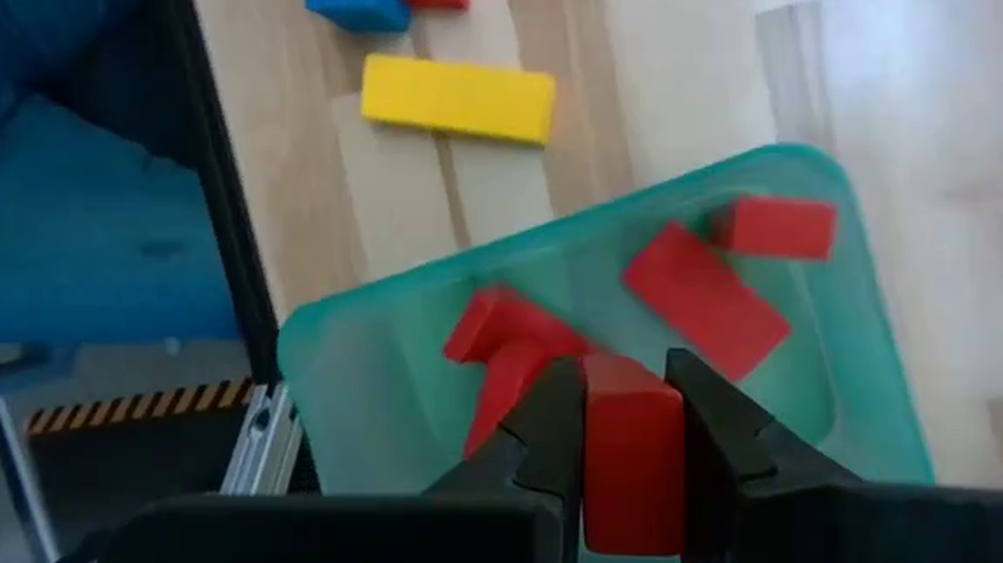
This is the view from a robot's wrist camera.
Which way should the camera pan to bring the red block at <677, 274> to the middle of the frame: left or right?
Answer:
Right
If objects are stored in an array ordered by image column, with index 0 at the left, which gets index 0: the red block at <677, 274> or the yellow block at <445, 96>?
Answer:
The yellow block
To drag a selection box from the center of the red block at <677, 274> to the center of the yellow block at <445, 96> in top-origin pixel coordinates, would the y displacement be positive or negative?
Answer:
Negative
